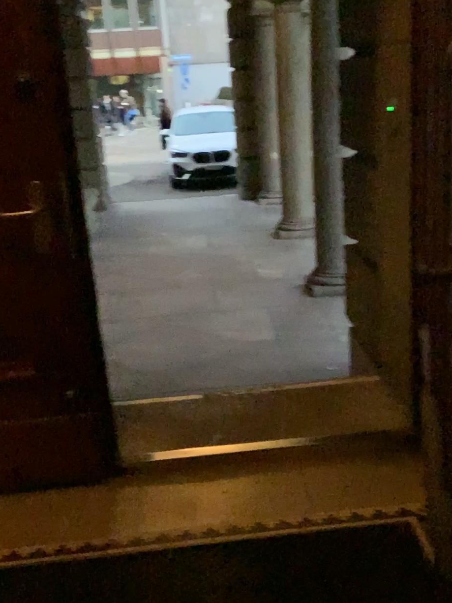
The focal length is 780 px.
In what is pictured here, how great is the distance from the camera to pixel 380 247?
129 inches

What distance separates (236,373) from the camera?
4.42 metres

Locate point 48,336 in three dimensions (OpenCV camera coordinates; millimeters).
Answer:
(-622, 123, 2783)

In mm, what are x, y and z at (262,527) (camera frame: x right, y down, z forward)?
(121, 743, 2545)

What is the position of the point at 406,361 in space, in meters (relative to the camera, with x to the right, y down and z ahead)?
(0.71, 0.24, 3.03)

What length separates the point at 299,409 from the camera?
3.32 metres

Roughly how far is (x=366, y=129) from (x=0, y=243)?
1740 millimetres

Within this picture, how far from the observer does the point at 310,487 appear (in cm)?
275

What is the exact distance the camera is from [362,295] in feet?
12.9

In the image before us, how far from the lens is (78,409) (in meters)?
2.87

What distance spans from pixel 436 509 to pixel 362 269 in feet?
6.94

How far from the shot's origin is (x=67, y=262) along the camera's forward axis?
274 cm

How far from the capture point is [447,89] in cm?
150

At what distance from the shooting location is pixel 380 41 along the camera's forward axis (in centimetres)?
305

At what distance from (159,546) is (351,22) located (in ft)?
8.47
